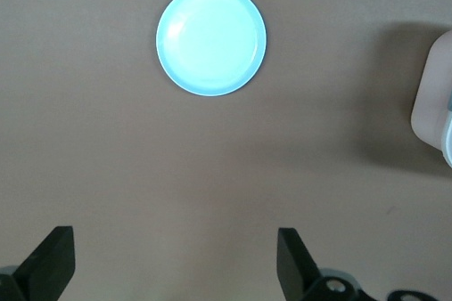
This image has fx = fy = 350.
| the blue plate est. width (cm) | 18.5 |
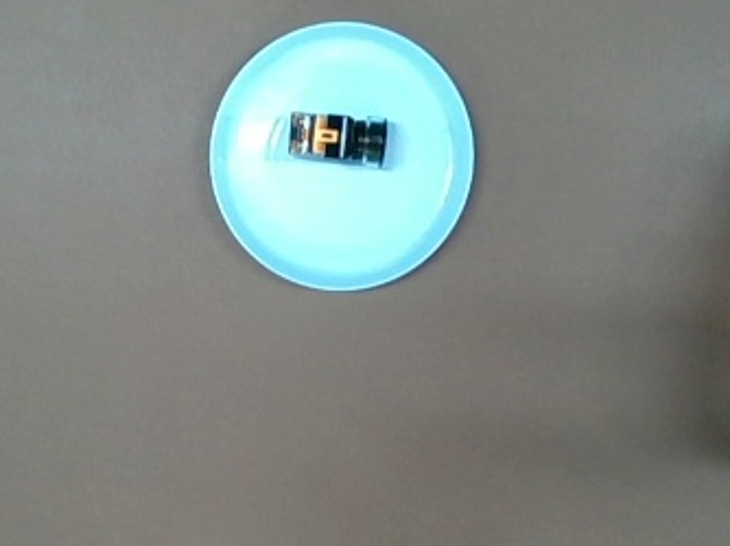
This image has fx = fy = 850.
| the light blue plate est. width (cm) | 18.5 |
